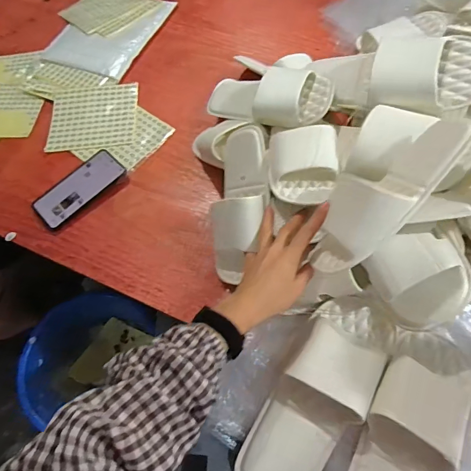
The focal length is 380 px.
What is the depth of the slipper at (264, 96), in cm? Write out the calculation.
Opposite edges: (212, 92), (331, 104)
True size across the line of sight ≈ 20.1 cm
Size in pixels = √((331 − 212)² + (104 − 92)²) = 120 px
Distance from the camera = focal length × true size ÷ size in pixels = 380 × 20.1 ÷ 120 = 63.7 cm
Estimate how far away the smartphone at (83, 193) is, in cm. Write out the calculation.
Opposite edges: (41, 218), (116, 159)
True size across the line of sight ≈ 16.9 cm
Size in pixels = √((116 − 41)² + (218 − 159)²) = 95 px
Distance from the camera = focal length × true size ÷ size in pixels = 380 × 16.9 ÷ 95 = 67.6 cm
